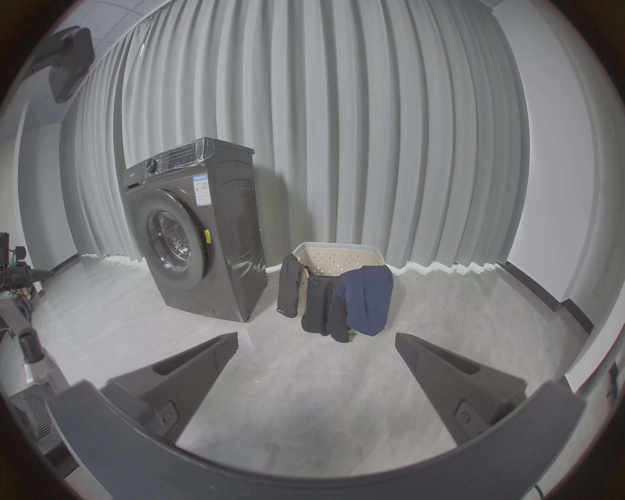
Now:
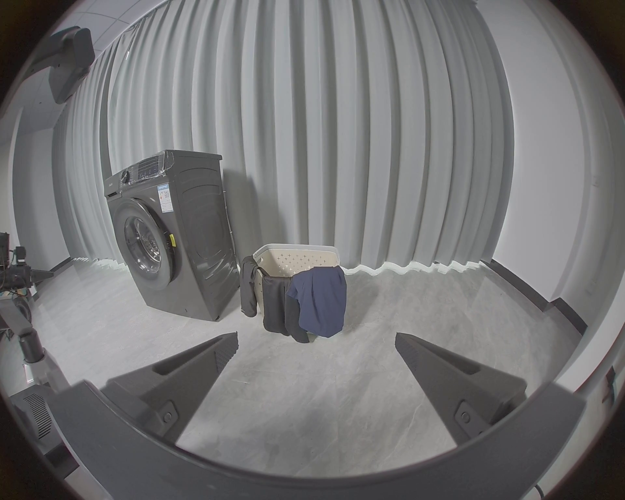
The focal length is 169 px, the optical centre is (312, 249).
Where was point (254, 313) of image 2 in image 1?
[295, 314]
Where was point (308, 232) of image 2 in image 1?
[336, 231]
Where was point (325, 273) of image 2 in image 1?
[376, 272]
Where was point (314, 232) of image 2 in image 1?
[343, 231]
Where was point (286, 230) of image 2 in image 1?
[315, 229]
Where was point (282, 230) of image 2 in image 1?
[310, 229]
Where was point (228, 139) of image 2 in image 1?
[258, 134]
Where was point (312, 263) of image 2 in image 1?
[351, 262]
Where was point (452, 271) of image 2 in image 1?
[470, 272]
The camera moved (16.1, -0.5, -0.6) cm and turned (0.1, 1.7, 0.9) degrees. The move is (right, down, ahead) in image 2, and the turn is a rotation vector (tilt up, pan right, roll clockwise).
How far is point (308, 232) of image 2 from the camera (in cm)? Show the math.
Match in image 1: (336, 231)
Lens distortion: small
Without the rotation = (336, 231) rotated by (-0.1, -1.7, -0.9) degrees = (331, 231)
Disparity in x = 331 - 308 = 23 px
Pixels from centre = 331 - 312 = 19 px
Depth = (focal length · move right - pixels from centre · move ahead) / disparity = (169 · 16.1 - 19 · (-0.6)) / 23 = (2720.9 - (-11.4)) / 23 = 2732.3 / 23 = 118.8 cm
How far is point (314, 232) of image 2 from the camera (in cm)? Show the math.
Match in image 1: (343, 231)
Lens distortion: small
Without the rotation = (343, 231) rotated by (-0.1, -1.7, -0.9) degrees = (338, 231)
Disparity in x = 338 - 314 = 24 px
Pixels from centre = 338 - 312 = 26 px
Depth = (focal length · move right - pixels from centre · move ahead) / disparity = (169 · 16.1 - 26 · (-0.6)) / 24 = (2720.9 - (-15.6)) / 24 = 2736.5 / 24 = 114.0 cm
